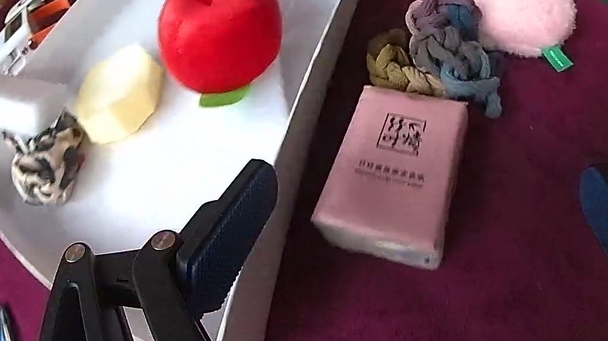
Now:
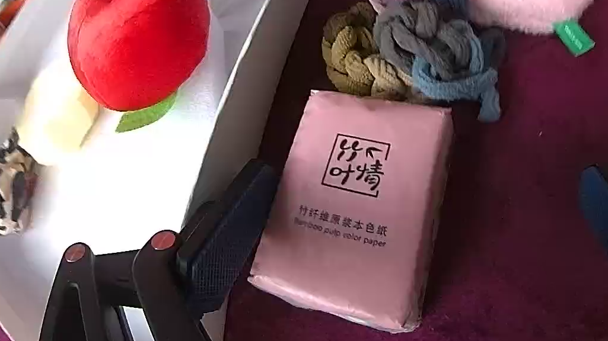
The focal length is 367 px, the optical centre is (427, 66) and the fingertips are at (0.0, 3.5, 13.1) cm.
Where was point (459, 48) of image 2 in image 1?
[473, 59]
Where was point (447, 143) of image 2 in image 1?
[464, 128]
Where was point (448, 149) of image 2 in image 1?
[465, 132]
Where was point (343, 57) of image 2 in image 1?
[386, 65]
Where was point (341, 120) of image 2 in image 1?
[389, 104]
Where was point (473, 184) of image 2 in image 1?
[481, 161]
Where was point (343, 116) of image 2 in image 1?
[390, 102]
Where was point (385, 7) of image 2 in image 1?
[419, 30]
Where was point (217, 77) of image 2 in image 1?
[282, 77]
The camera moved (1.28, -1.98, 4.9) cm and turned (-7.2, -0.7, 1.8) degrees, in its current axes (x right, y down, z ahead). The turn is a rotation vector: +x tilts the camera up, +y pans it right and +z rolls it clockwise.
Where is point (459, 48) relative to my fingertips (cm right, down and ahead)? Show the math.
Match in image 1: (473, 59)
Lens distortion: small
Without the rotation = (473, 59) rotated by (7.2, 0.7, -1.8) degrees = (477, 11)
Disparity in y = 11 - 48 = -37 px
Pixels from centre = 11 - 66 = -55 px
Depth = (focal length * move down - pixels from centre * move ahead) / disparity = (367 * (-1.98) - (-55) * 4.9) / (-37) = (-726.66 - (-269.5)) / (-37) = -457.16 / (-37) = 12.4 cm
Right of the camera = (x - centre x) * depth / focal length = (459 - 427) * 12.4 / 367 = 1.1 cm
Down from the camera = (y - centre y) * depth / focal length = (48 - 66) * 12.4 / 367 = -0.6 cm
Offset = (right, down, depth) - fingertips = (1.1, -0.6, 12.4) - (0.0, 3.5, 13.1) = (1.1, -4.1, -0.7) cm
Between the fingers? no
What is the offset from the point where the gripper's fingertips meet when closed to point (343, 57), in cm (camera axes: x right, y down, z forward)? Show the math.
Match in image 1: (386, 65)
Lens distortion: small
Without the rotation = (386, 65) rotated by (7.2, 0.7, -1.8) degrees = (389, 20)
Disparity in x = 389 - 343 = 46 px
Pixels from centre = 389 - 427 = -38 px
Depth = (focal length * move right - pixels from centre * move ahead) / disparity = (367 * 1.28 - (-38) * 4.9) / 46 = (469.76 - (-186.2)) / 46 = 655.96 / 46 = 14.3 cm
Right of the camera = (x - centre x) * depth / focal length = (343 - 427) * 14.3 / 367 = -3.3 cm
Down from the camera = (y - centre y) * depth / focal length = (57 - 66) * 14.3 / 367 = -0.4 cm
Offset = (right, down, depth) - fingertips = (-3.3, -0.4, 14.3) - (0.0, 3.5, 13.1) = (-3.3, -3.9, 1.2) cm
Between the fingers? no
